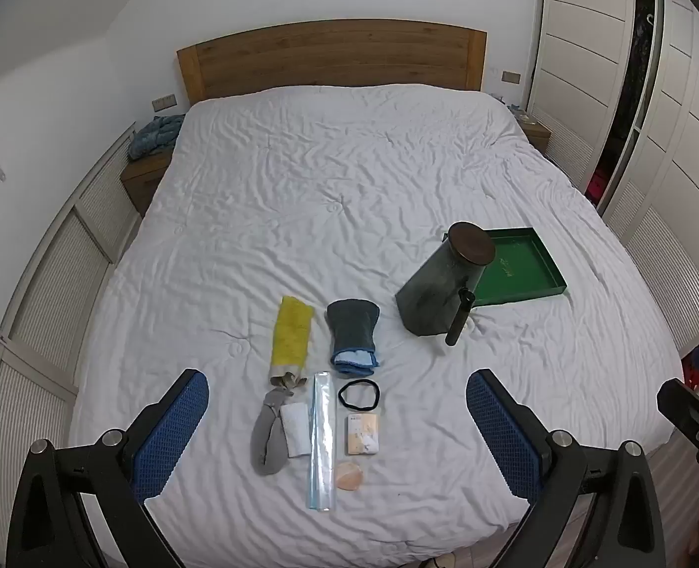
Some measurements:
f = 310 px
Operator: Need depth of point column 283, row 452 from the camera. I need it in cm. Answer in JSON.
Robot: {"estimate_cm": 43.9}
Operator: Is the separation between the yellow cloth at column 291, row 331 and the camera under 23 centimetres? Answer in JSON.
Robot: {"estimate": false}
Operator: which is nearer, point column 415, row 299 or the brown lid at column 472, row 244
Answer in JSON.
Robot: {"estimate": "brown lid at column 472, row 244"}
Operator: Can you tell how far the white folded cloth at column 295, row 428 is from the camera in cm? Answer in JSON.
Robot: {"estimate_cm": 46.9}
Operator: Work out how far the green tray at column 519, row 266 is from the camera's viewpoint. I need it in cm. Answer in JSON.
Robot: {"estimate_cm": 69.5}
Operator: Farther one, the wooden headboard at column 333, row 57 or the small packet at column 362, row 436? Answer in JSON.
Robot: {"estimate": "wooden headboard"}
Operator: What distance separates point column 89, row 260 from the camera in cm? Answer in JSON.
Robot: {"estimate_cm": 104.6}
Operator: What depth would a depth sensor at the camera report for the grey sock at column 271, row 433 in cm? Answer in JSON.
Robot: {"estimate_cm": 44.7}
